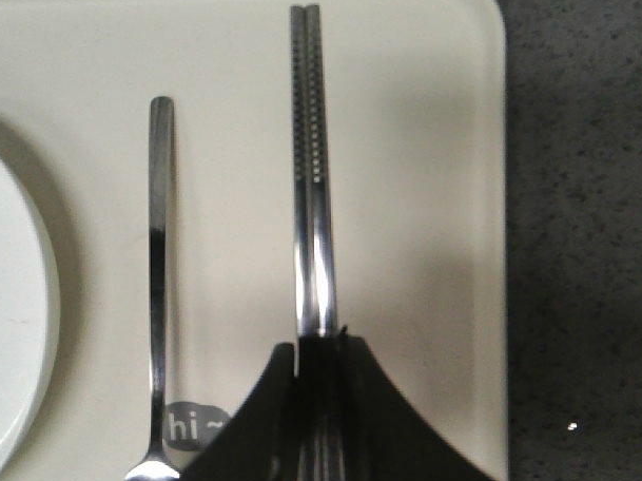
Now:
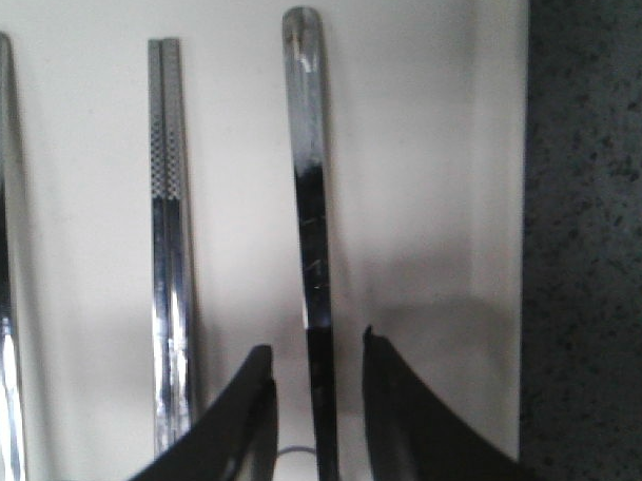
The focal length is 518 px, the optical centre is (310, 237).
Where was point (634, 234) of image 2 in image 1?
[586, 237]
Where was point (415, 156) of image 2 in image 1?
[436, 182]
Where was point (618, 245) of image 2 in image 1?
[575, 243]
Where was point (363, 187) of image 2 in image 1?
[400, 202]
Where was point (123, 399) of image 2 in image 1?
[231, 344]
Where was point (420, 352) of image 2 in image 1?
[439, 315]
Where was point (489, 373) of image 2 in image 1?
[488, 330]
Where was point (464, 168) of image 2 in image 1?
[468, 190]
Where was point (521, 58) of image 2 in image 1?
[505, 121]
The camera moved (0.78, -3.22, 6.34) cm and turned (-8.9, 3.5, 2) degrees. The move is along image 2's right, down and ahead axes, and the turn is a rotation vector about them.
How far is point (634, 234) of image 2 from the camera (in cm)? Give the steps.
Match in image 1: (586, 237)
Lens distortion: small
With the camera's turn undone = (586, 237) rotated by (8.9, -3.5, -2) degrees = (548, 148)
Shift in x = 548 - 634 = -86 px
Pixels from centre = 548 - 310 = 238 px
Depth = (focal length · move right - pixels from centre · move ahead) / shift = (518 · 0.78 - 238 · 6.34) / (-86) = (404.04 - 1508.92) / (-86) = -1104.88 / (-86) = 12.8 cm
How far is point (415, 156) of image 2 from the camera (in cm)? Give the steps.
Match in image 1: (436, 182)
Lens distortion: small
With the camera's turn undone = (436, 182) rotated by (8.9, -3.5, -2) degrees = (403, 96)
Shift in y = 96 - 156 = -60 px
Pixels from centre = 96 - 237 = -141 px
Depth = (focal length · move down - pixels from centre · move ahead) / shift = (518 · (-3.22) - (-141) · 6.34) / (-60) = (-1667.96 - (-893.94)) / (-60) = -774.02 / (-60) = 12.9 cm
